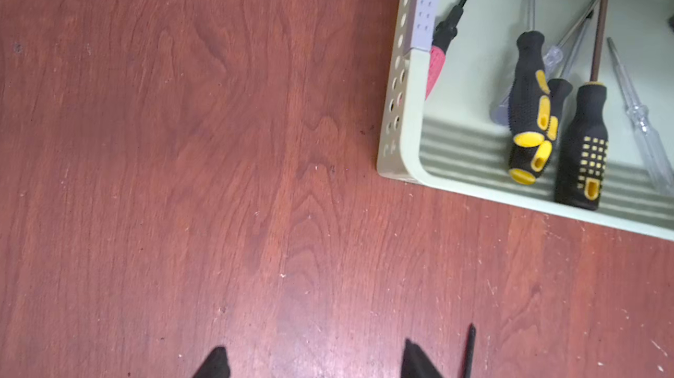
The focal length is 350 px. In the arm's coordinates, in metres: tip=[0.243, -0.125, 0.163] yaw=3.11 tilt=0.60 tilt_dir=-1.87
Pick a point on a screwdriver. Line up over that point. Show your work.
Screwdriver: at (446, 30)
Going straight down, the gripper lands at: (280, 256)
Gap right in the image ~ 0.121 m
Gap up in the image ~ 0.155 m
Image right, in the arm's axes = (cos(yaw), sin(yaw)) = (cos(3.11), sin(3.11)) = (-1.000, 0.032)
Image up, in the arm's axes = (-sin(yaw), cos(yaw)) = (-0.032, -1.000)
Move = gap right * image right + gap up * image up = 0.121 * (-1.000, 0.032) + 0.155 * (-0.032, -1.000) = (-0.126, -0.151) m
Target = tip + move = (0.243, -0.125) + (-0.126, -0.151) = (0.117, -0.276) m
Length of the move = sqrt((-0.126)**2 + (-0.151)**2) = 0.197 m
Lined up before moving (within 0.02 m)? 0.197 >= 0.02, so no
